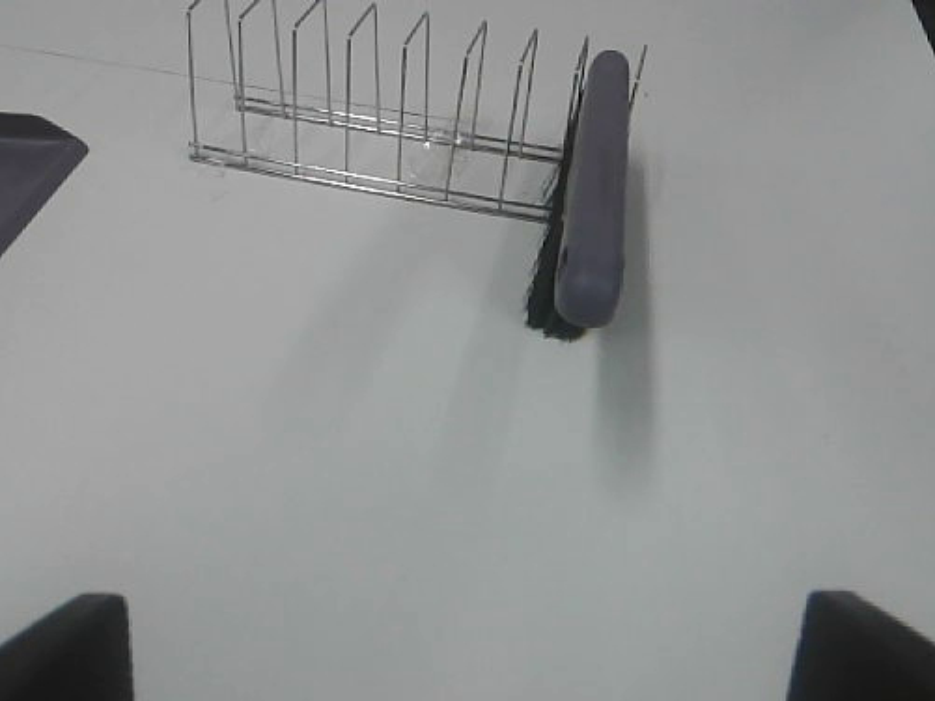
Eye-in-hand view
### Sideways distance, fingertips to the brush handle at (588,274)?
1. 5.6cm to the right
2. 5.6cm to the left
1. 5.6cm to the right

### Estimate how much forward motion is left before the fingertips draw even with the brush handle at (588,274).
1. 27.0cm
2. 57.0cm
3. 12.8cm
1. 27.0cm

